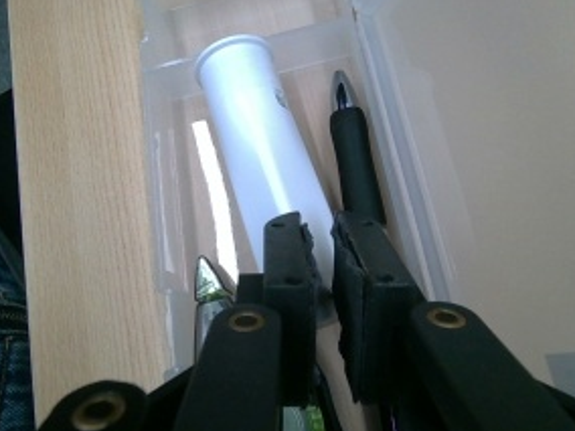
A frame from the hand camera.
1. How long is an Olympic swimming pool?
50 metres
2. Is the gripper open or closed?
The gripper is slightly open, with a narrow gap between its jaws.
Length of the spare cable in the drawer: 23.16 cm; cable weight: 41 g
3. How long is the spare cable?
23.16 cm
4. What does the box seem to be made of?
Clear plastic
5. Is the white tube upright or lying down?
Lying down
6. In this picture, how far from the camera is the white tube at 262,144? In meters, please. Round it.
0.12 meters
